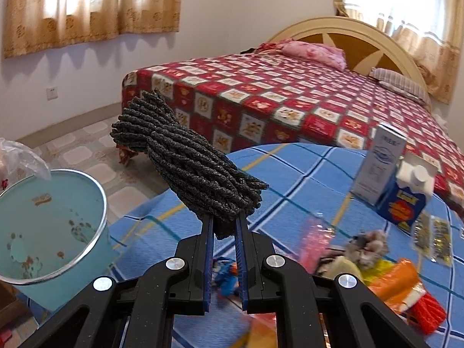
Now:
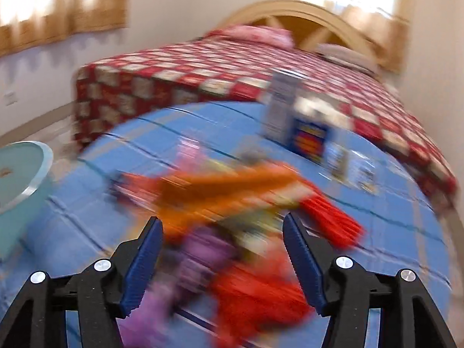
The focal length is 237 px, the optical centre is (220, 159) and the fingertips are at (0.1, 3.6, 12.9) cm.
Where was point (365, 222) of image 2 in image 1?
[443, 301]
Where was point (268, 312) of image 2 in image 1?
out of view
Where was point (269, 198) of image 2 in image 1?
[397, 308]
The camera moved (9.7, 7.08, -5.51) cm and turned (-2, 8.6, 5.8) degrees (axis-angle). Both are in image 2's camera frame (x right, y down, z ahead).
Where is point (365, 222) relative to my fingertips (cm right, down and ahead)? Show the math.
In image 1: (443, 301)
Lens distortion: too large to triangulate
Estimated depth ≈ 27.0 cm
Right of the camera ≈ 19.8 cm
Down from the camera ≈ 8.6 cm
Offset = (right, down, depth) − fingertips = (19.8, 8.6, 27.0) − (0.1, 3.6, 12.9) = (19.7, 5.0, 14.1) cm
Between the fingers? no
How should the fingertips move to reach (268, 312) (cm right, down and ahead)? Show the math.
In image 1: out of view, so can't triangulate
Estimated depth ≈ 14.3 cm
Right of the camera ≈ 3.5 cm
Down from the camera ≈ 11.2 cm
Offset = (right, down, depth) − fingertips = (3.5, 11.2, 14.3) − (0.1, 3.6, 12.9) = (3.4, 7.6, 1.4) cm
Between the fingers? no
